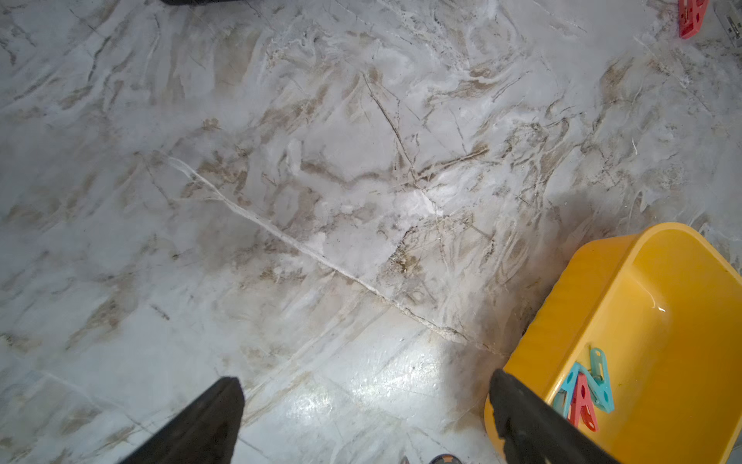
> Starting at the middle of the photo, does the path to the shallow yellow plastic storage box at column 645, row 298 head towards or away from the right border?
towards
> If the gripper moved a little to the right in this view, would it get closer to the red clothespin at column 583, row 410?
yes
